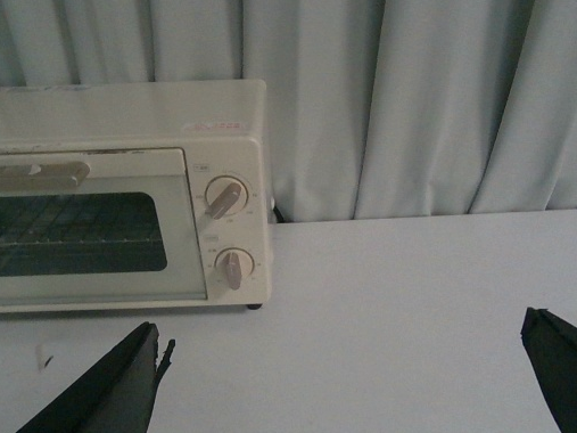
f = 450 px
I'm trying to figure out if pixel (x=335, y=391) or pixel (x=329, y=49) is closer to the camera. Which? -> Pixel (x=335, y=391)
I'm trying to figure out if pixel (x=183, y=19) or pixel (x=412, y=238) is closer to the camera. Which? -> Pixel (x=183, y=19)
I'm trying to figure out if pixel (x=14, y=367) or pixel (x=304, y=146) is closer to the camera. Which? -> Pixel (x=14, y=367)
Depth estimate for pixel (x=239, y=157), please. -> 37.5 cm
